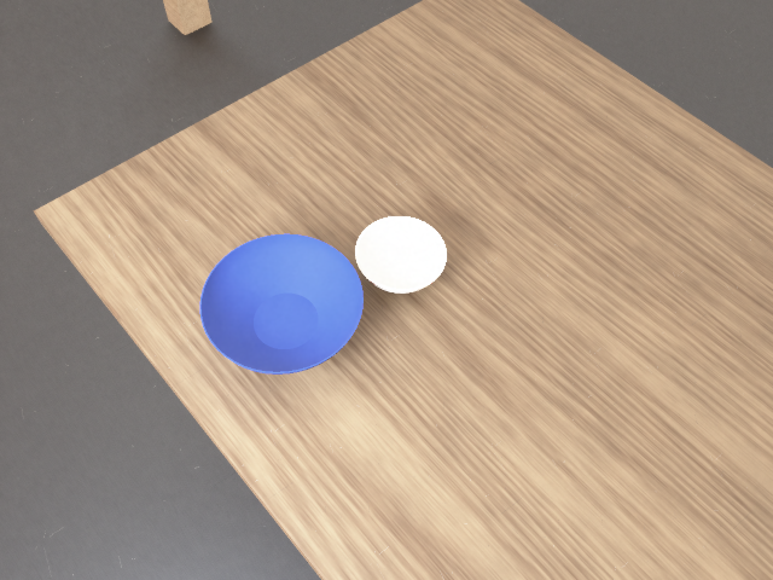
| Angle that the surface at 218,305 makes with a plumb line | 45° |
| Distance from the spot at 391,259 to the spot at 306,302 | 4.4 inches |
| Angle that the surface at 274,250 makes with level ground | 50° |
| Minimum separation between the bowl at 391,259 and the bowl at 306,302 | 0.6 inches |
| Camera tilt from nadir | 32° |
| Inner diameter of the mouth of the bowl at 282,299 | 6.4 inches |
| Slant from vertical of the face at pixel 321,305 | 59° |
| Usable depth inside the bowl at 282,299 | 1.7 inches |
